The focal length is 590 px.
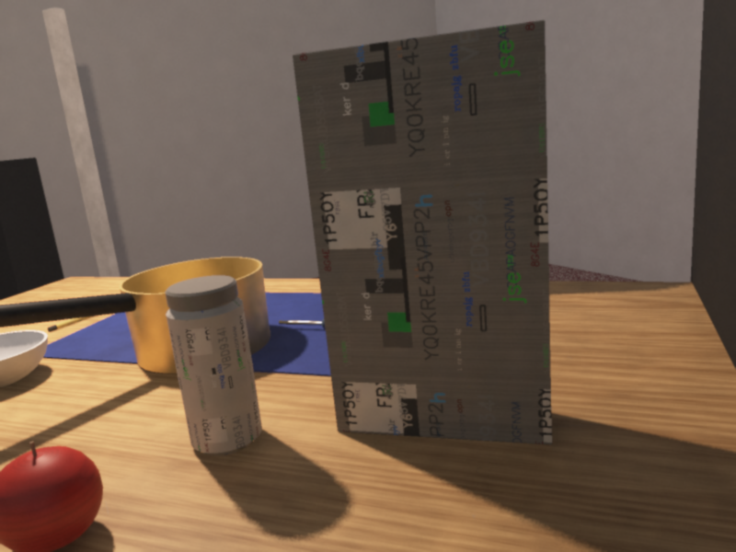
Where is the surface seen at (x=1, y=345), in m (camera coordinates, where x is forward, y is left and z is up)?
(0.744, 0.465, -0.088)

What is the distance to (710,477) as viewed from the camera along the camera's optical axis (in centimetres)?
40.2

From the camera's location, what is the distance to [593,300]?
2.561 ft

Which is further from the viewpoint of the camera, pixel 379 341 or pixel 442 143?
pixel 379 341

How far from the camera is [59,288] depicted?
1148mm

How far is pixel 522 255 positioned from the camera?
424 mm

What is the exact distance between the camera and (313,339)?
0.732 m

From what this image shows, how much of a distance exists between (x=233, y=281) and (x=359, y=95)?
0.585ft

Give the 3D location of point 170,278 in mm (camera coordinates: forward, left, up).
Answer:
(788, 265, -3)

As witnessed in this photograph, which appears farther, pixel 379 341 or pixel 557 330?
pixel 557 330

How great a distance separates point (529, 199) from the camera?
1.353 feet

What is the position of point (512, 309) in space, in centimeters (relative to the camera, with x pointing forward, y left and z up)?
(43.7, -10.8, -2.5)

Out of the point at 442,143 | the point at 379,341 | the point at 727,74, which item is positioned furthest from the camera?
the point at 727,74

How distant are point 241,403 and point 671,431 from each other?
34.4 cm

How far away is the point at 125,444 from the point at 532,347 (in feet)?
1.190

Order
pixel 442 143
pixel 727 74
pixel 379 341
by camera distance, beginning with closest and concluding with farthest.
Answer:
pixel 442 143, pixel 379 341, pixel 727 74

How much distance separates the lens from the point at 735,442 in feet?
1.442

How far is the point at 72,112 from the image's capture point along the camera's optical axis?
2124 mm

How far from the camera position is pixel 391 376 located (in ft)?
1.575

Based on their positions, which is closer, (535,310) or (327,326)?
(535,310)

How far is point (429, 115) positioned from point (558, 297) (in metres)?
0.469

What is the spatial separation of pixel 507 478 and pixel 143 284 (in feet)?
1.741

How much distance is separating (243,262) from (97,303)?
206 millimetres
